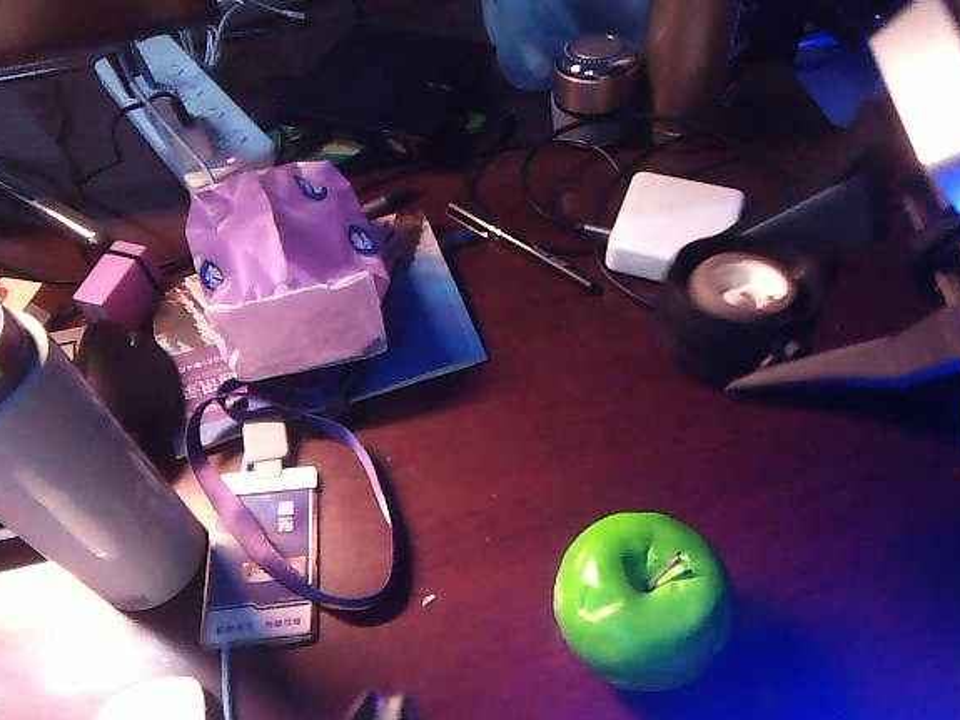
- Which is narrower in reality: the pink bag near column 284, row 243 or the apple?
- The apple
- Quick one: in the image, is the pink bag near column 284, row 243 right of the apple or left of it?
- Left
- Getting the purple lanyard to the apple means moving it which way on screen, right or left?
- Right
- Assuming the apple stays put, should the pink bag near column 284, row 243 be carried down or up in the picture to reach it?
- Down
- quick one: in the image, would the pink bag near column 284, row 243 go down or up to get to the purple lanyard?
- Down
